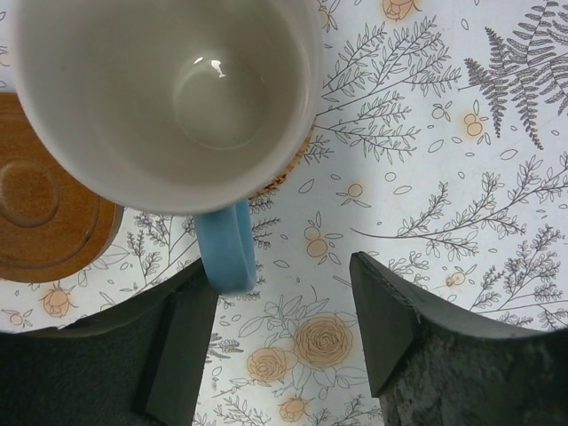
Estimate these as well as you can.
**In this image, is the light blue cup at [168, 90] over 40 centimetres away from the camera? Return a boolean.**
false

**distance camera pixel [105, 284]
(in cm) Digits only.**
21.9

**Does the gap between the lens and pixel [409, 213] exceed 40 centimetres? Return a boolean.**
false

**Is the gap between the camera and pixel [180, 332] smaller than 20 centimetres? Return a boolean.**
true

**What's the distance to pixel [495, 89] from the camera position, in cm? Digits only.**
19.9

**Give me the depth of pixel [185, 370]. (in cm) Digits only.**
10.1

